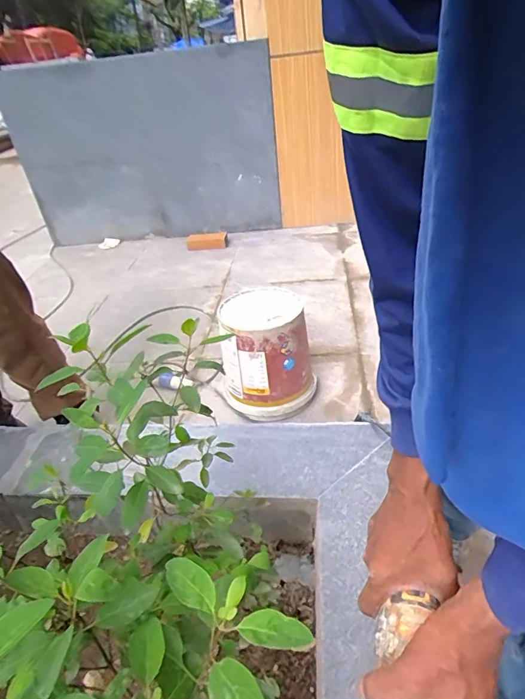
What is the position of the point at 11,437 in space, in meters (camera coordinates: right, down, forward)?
(-0.461, 0.161, 0.784)

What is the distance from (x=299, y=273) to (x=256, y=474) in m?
1.49

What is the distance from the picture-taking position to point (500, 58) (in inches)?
5.78

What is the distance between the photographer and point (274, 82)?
2.02 metres

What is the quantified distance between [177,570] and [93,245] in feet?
8.17

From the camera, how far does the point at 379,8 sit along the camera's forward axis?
0.24m

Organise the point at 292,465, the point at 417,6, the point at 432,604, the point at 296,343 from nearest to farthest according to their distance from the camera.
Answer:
the point at 417,6 < the point at 432,604 < the point at 292,465 < the point at 296,343

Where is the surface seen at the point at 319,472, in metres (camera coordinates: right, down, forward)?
(0.087, 0.190, 0.659)

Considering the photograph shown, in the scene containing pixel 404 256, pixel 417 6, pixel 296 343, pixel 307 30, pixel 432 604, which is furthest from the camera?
pixel 307 30

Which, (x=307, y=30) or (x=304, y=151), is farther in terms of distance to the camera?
(x=304, y=151)

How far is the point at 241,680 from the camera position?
0.22 metres

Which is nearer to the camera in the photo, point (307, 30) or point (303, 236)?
point (307, 30)

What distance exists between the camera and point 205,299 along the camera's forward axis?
6.415 feet

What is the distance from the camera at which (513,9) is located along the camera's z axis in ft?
0.46

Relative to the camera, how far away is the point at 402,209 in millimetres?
333

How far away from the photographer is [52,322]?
1.83 m

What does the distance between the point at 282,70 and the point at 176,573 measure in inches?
89.56

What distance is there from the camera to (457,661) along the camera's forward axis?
1.061ft

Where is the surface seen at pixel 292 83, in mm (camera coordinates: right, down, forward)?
(144, -1271, 2044)

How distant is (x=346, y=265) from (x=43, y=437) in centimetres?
158.3

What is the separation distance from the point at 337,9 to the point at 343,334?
54.21 inches

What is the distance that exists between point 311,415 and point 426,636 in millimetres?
967

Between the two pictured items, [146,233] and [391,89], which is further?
[146,233]
